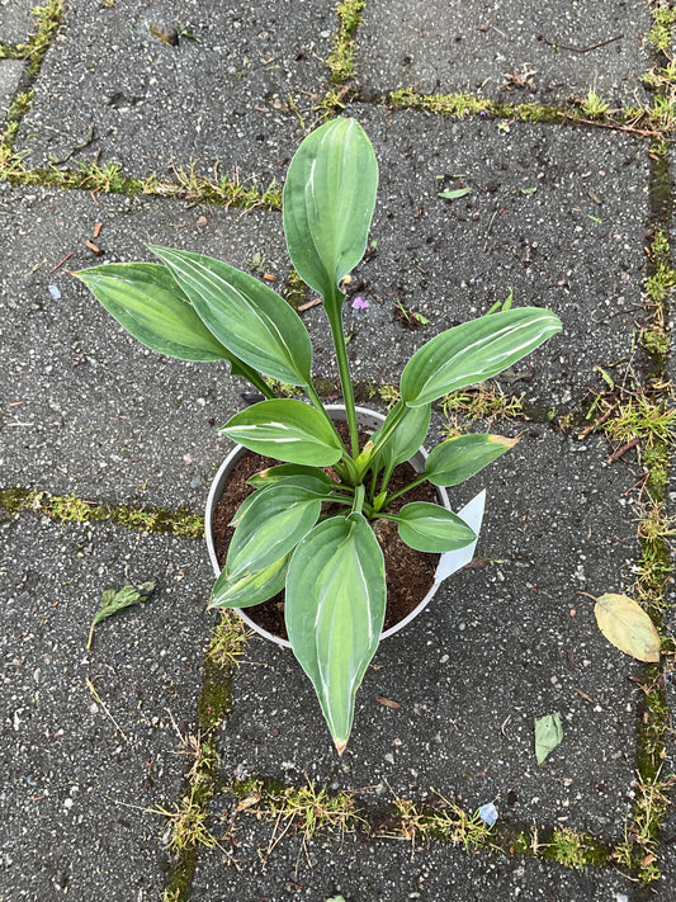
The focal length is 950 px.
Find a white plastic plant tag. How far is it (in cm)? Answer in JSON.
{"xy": [468, 551], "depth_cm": 54.9}
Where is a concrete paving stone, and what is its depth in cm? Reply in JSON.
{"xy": [482, 664], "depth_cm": 67.1}
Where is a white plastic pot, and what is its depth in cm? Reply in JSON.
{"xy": [417, 463], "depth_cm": 62.4}
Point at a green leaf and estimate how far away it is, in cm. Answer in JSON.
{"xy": [336, 612], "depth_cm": 48.2}
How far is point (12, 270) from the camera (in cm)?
75.9
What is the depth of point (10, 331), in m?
0.744
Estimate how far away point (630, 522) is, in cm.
69.6
